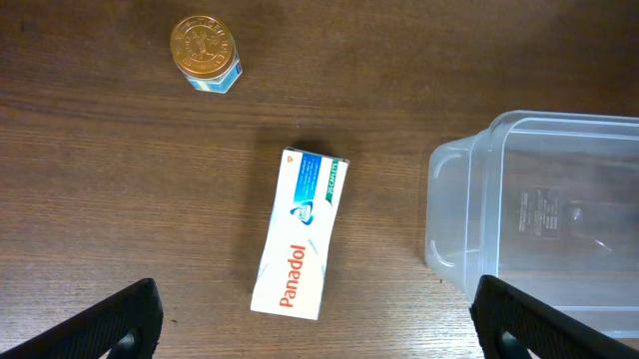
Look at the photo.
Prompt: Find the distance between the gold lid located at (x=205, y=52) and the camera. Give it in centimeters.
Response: 20.7 cm

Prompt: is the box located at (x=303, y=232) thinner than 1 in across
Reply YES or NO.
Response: NO

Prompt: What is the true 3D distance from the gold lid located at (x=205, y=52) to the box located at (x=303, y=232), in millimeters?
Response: 138 mm

